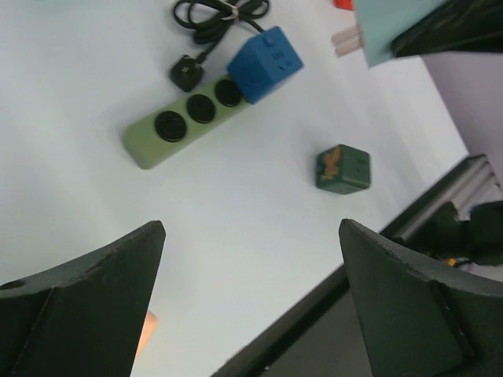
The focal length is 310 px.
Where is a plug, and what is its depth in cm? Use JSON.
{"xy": [185, 74], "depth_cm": 37.5}
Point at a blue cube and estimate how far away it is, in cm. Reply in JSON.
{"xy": [268, 59], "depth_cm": 34.9}
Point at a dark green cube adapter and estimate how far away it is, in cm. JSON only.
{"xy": [343, 166], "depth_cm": 41.6}
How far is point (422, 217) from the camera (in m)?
0.560
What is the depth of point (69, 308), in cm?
7.4
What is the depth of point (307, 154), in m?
0.465
